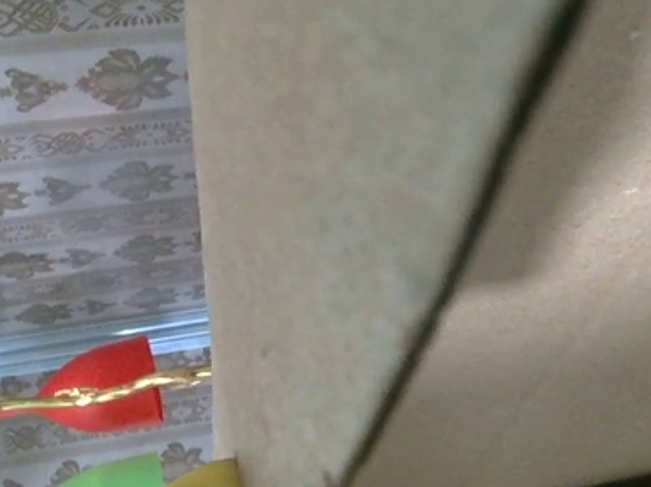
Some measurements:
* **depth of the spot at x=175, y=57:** 47.9 cm.
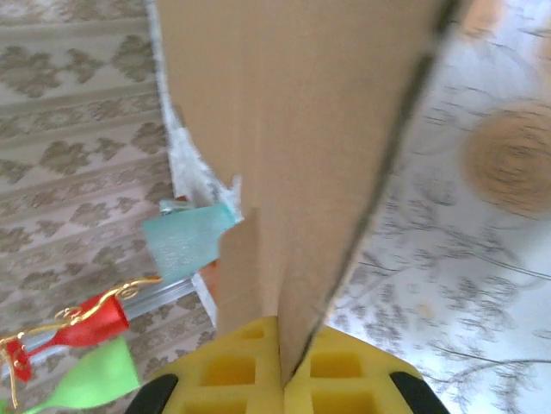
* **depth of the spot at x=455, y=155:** 13.6 cm.
